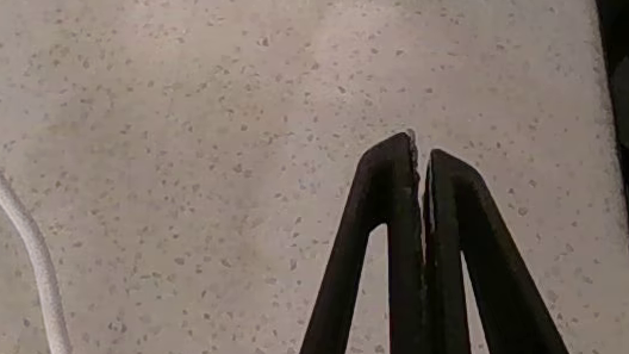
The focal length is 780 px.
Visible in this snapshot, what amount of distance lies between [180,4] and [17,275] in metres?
0.161

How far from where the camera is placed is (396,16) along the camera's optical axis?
1.310ft

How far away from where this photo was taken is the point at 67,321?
299 millimetres

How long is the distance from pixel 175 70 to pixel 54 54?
0.191 ft

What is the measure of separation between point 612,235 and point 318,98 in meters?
0.146

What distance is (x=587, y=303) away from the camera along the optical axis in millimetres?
314

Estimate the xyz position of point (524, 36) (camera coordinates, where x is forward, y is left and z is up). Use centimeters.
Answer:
(39.6, -10.8, 7.2)

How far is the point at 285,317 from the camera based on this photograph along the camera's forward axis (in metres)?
0.304

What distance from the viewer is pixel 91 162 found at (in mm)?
339

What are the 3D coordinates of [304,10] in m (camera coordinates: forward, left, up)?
(0.399, 0.005, 0.085)

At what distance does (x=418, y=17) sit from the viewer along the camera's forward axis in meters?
0.400

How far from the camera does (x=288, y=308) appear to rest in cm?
30.7

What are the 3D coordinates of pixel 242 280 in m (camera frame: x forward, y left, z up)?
(0.312, 0.029, -0.042)

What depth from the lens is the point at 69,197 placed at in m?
0.329

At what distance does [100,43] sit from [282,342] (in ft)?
0.577

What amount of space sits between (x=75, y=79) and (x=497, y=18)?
0.213 metres

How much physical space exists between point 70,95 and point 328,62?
121mm

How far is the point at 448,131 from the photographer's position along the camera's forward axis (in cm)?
36.0
